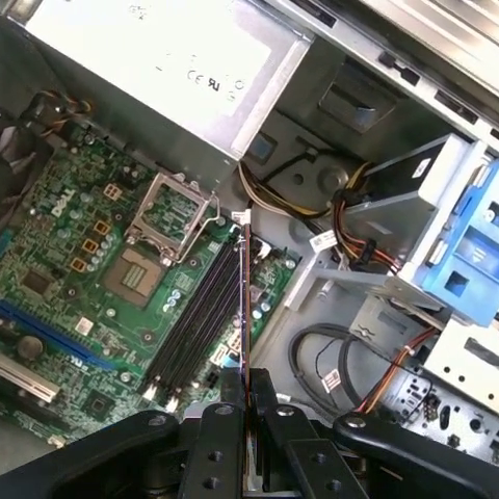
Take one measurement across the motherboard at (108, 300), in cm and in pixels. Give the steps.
Actual span ≈ 24.6 cm
Opposite edges: (28, 429), (183, 181)
Apparent span = sqrt((183 - 28)^2 + (429 - 181)^2) = 292 px
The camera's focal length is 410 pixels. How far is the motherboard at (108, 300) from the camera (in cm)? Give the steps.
Depth = focal length * actual span / apparent span = 410 * 24.6 / 292 = 34.5 cm
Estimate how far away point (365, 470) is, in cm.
10.0
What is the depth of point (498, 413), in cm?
22.7
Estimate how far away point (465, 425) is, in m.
0.30
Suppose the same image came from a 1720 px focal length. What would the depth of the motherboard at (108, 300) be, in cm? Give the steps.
Depth = focal length * actual span / apparent span = 1720 * 24.6 / 292 = 144.9 cm
